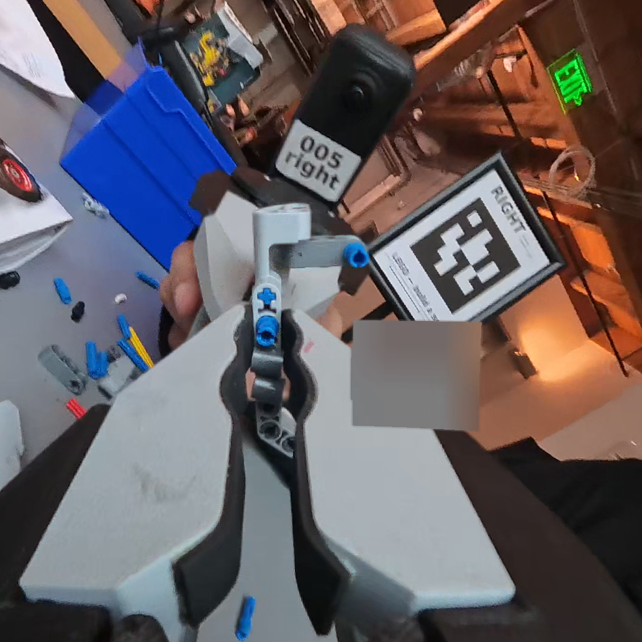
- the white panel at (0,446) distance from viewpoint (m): 0.150
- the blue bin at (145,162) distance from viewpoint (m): 0.399
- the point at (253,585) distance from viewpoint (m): 0.245
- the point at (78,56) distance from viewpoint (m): 0.587
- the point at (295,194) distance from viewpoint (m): 0.276
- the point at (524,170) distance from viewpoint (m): 5.230
